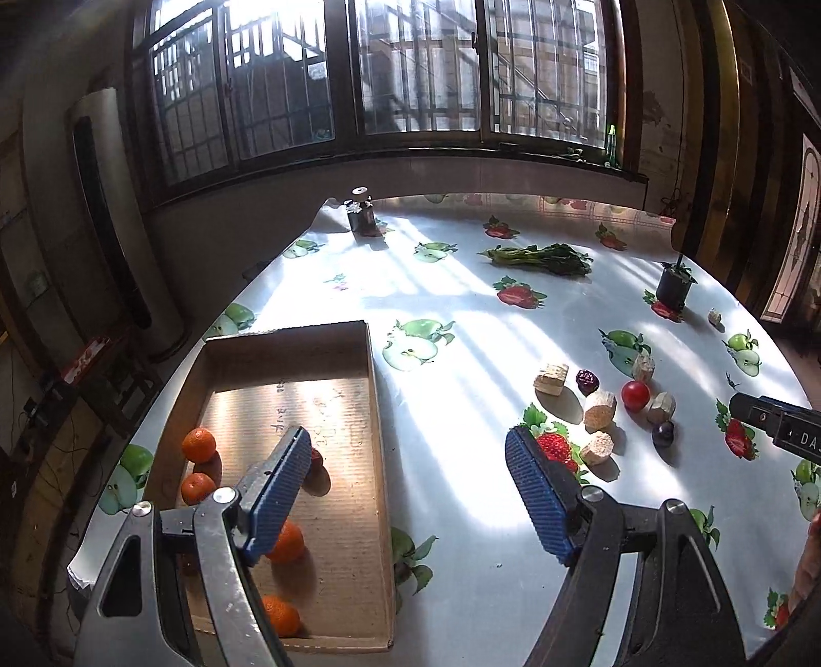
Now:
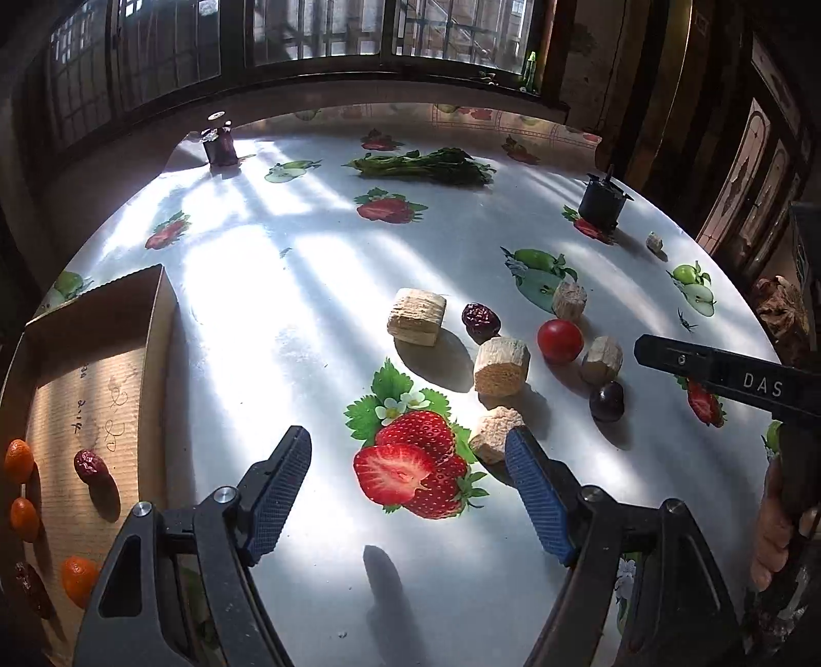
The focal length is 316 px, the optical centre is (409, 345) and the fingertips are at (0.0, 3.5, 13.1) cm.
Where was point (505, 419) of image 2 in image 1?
[601, 438]
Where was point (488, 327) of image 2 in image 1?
[592, 385]
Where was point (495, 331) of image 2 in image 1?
[596, 388]
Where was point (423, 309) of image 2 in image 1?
[556, 372]
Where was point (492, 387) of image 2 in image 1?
[594, 421]
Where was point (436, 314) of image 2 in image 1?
[563, 375]
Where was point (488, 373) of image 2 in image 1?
[592, 411]
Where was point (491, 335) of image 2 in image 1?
[593, 390]
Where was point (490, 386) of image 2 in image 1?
[593, 420]
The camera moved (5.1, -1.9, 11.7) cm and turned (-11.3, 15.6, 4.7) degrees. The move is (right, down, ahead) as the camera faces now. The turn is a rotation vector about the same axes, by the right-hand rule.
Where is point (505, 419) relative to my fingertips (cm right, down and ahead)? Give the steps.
In image 1: (601, 438)
Lens distortion: too large to triangulate
Depth by eye ≈ 15.5 cm
Right of the camera ≈ 5.0 cm
Down from the camera ≈ 3.8 cm
Offset = (right, down, depth) − fingertips = (5.0, 3.8, 15.5) − (0.0, 3.5, 13.1) = (5.0, 0.3, 2.4) cm
Would closing now pinch that exact spot? no
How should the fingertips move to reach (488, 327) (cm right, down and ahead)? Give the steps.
In image 1: (592, 385)
Lens distortion: too large to triangulate
Depth by eye ≈ 19.8 cm
Right of the camera ≈ 5.1 cm
Down from the camera ≈ -1.2 cm
Offset = (right, down, depth) − fingertips = (5.1, -1.2, 19.8) − (0.0, 3.5, 13.1) = (5.1, -4.7, 6.7) cm
Would closing now pinch that exact spot? no
